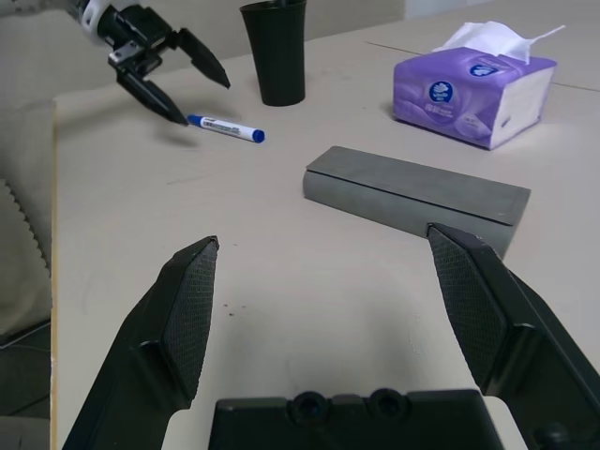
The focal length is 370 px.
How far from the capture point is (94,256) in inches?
10.71

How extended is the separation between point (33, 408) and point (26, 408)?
0.020m

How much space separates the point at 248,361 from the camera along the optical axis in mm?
186

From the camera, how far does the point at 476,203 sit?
22.9 centimetres

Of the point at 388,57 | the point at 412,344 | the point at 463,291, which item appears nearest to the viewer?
the point at 463,291

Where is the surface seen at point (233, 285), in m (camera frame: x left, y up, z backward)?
(0.039, -0.038, -0.234)

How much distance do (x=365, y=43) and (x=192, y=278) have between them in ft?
2.561

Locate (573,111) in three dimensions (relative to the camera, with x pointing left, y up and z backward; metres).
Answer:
(-0.300, 0.123, -0.395)

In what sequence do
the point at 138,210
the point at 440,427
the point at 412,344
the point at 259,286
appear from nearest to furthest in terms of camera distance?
the point at 440,427 → the point at 412,344 → the point at 259,286 → the point at 138,210

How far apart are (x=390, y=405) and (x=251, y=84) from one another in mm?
589

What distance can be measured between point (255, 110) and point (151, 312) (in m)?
0.441

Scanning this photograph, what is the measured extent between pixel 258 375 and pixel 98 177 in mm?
296

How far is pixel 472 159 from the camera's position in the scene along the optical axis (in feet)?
1.094

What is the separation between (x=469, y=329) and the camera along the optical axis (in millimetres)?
96

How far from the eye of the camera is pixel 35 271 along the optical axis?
1.260 m

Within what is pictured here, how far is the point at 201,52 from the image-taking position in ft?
1.302

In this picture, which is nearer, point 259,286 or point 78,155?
point 259,286

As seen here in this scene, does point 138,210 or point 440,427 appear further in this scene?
point 138,210

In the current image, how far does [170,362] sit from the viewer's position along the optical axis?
83mm

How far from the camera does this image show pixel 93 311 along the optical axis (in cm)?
22.8

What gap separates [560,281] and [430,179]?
0.099 metres

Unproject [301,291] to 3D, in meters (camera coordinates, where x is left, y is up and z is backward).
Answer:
(-0.004, -0.040, -0.224)

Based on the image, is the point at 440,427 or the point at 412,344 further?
the point at 412,344
